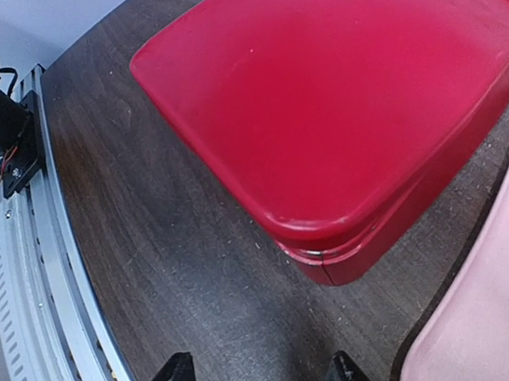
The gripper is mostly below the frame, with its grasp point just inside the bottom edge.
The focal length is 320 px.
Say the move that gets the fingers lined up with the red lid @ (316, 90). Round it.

Right 2 centimeters, up 8 centimeters

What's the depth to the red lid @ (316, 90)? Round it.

11 centimeters

